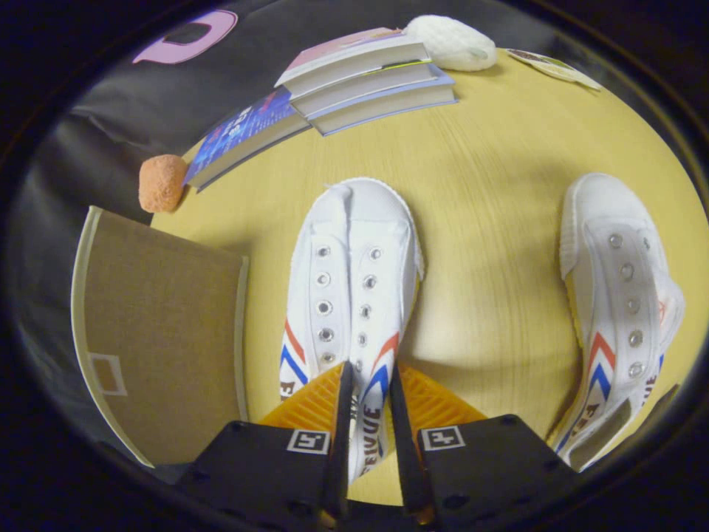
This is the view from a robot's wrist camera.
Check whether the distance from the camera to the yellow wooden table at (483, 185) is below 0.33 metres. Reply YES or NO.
YES.
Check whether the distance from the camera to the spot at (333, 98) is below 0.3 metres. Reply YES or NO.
YES.
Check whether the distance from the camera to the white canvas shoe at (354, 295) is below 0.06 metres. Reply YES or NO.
NO.
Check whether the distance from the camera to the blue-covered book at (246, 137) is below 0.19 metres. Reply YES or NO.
NO.
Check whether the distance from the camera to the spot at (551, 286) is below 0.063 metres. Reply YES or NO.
NO.
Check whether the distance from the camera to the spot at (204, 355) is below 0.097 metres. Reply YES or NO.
NO.
